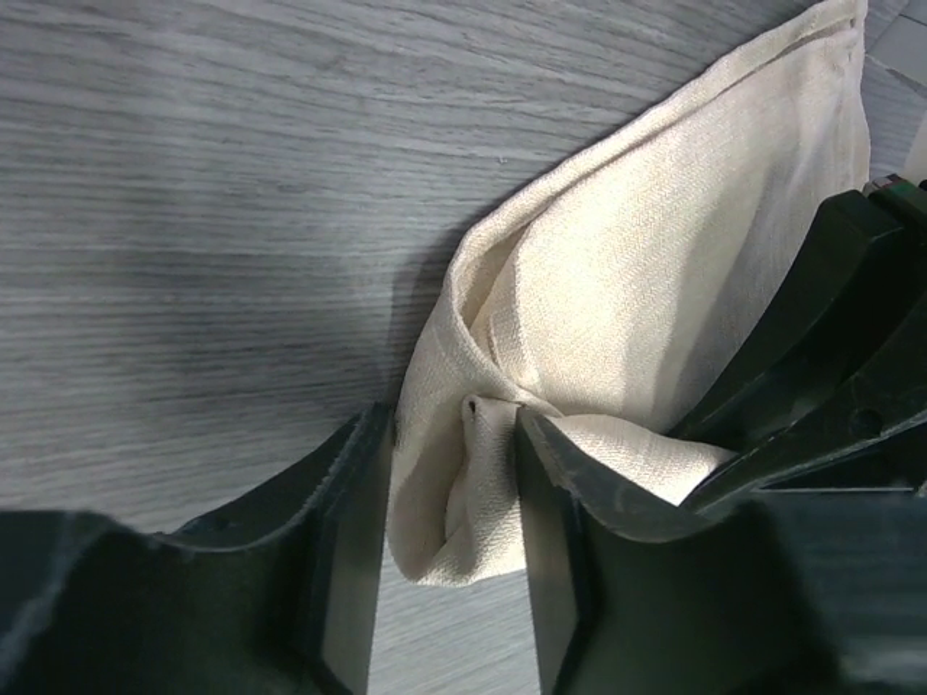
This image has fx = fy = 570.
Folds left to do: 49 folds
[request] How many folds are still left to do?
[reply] There are 49 folds left to do.
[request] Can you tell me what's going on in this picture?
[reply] Black gripper jaws are pinching a folded cream cloth on a grey wood-grain surface, with another black gripper-like device touching the cloth on the right.
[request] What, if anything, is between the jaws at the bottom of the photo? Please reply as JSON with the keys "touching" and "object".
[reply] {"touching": true, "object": "cream cloth"}
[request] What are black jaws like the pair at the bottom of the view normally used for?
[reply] Gripping and picking up objects
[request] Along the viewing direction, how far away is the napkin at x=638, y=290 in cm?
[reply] 18.7 cm.
